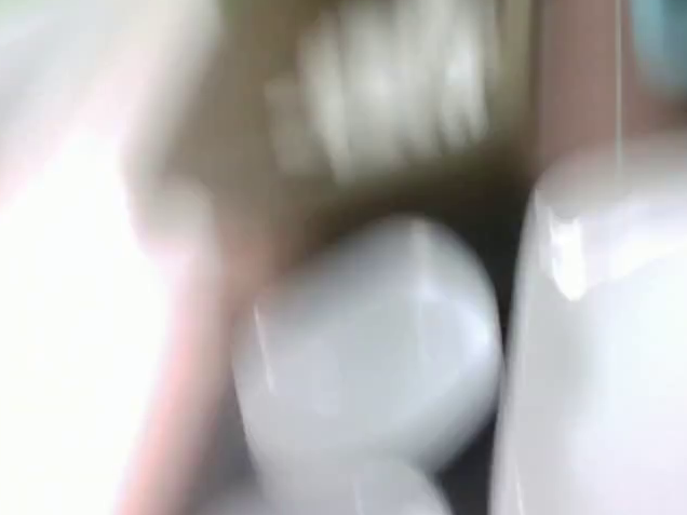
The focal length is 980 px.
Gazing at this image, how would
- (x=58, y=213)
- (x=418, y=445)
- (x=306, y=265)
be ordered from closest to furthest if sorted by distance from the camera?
(x=418, y=445) < (x=306, y=265) < (x=58, y=213)

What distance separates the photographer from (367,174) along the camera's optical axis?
0.548m

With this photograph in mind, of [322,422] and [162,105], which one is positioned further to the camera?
[162,105]

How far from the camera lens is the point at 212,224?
603 millimetres

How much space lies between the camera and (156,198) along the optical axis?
63.5cm

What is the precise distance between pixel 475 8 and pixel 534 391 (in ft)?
0.817

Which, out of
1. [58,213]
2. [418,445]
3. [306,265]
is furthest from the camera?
[58,213]

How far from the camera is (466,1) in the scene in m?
0.562

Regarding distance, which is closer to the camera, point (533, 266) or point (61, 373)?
point (533, 266)

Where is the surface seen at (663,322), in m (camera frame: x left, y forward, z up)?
(-0.131, 0.390, -0.026)

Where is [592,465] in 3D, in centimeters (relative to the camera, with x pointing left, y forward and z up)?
(-9.6, 36.8, -8.1)

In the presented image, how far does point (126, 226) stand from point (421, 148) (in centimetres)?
20.0

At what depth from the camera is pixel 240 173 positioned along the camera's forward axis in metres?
0.611

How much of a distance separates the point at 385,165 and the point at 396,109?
0.125ft

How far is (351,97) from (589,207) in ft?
0.605

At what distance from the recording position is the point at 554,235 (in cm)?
44.5

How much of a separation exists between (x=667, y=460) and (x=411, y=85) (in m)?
0.281

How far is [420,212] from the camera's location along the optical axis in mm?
512

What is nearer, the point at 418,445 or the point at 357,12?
the point at 418,445

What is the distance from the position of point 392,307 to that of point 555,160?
0.362ft

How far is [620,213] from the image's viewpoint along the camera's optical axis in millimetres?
437

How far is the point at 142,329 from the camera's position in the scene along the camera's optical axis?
1.852 feet

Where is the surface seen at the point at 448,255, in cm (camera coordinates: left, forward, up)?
(-5.1, 47.6, 0.1)
